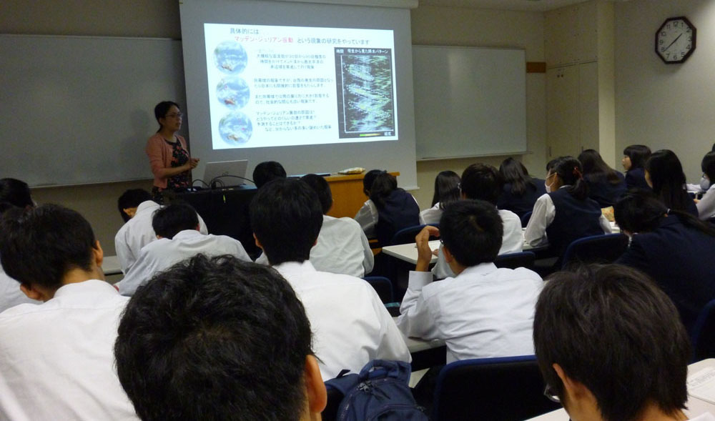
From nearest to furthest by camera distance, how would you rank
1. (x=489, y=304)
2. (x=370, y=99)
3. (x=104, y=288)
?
(x=104, y=288)
(x=489, y=304)
(x=370, y=99)

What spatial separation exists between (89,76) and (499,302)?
4.85 metres

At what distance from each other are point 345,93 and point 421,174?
1.66 metres

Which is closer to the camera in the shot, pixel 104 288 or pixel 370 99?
pixel 104 288

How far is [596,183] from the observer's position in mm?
4621

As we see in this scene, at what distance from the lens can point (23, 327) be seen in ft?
4.00

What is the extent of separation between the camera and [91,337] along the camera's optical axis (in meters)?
1.26

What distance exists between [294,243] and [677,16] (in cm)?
675

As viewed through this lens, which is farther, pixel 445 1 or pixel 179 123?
pixel 445 1

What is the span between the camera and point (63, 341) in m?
1.23

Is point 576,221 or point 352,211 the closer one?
point 576,221

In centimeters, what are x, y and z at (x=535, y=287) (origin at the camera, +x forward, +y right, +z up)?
(182, 58, -25)

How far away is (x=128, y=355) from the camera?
625mm

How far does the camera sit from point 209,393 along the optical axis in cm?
58

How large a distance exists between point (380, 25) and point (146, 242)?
4.23 m

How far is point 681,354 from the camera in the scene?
858 mm

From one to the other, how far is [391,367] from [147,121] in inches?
200

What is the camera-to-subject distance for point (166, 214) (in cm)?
289

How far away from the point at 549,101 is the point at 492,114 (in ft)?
3.62

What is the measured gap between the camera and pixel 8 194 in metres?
3.20

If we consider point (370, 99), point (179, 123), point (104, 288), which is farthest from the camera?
point (370, 99)

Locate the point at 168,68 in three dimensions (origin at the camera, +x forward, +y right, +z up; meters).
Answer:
(5.61, -1.89, 1.42)

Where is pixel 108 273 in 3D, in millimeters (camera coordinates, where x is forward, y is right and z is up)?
(3475, -1540, -389)
